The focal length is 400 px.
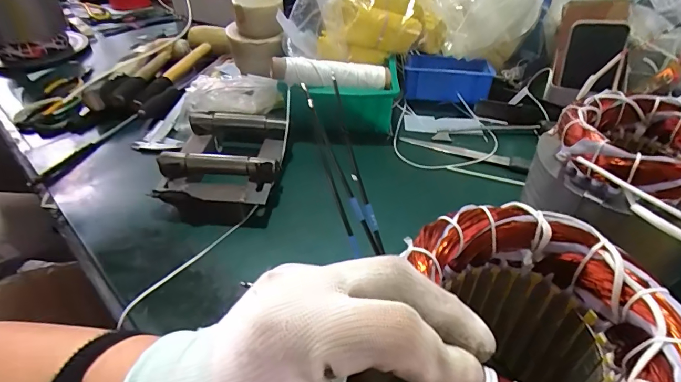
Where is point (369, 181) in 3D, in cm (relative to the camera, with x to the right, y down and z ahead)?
(4.3, -1.3, 59.1)

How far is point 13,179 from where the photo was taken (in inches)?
37.96

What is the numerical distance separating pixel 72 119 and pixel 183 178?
0.283m

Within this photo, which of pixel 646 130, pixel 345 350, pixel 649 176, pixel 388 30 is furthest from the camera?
pixel 388 30

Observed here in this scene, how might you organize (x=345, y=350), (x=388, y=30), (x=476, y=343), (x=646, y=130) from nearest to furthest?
(x=345, y=350)
(x=476, y=343)
(x=646, y=130)
(x=388, y=30)

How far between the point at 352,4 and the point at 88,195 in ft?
1.479

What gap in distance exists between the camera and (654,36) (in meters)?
0.632

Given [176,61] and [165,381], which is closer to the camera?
[165,381]

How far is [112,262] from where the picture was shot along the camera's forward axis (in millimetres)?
426

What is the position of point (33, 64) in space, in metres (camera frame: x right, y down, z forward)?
(-0.589, -0.242, 0.776)

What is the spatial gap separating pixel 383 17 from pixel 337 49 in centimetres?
8.8

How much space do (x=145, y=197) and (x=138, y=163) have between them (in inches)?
3.18

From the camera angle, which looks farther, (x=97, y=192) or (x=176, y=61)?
(x=176, y=61)

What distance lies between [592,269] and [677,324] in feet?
0.153

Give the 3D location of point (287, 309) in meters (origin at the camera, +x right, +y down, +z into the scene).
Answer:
(-0.019, 0.043, 0.148)

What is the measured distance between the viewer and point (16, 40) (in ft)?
2.466

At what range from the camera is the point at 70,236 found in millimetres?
456

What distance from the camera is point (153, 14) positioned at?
100.8 centimetres

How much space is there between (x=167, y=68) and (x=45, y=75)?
233 millimetres

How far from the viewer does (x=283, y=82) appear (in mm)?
571

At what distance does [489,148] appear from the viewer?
60.2cm

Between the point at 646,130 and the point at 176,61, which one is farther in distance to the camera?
the point at 176,61

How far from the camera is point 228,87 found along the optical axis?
0.599m
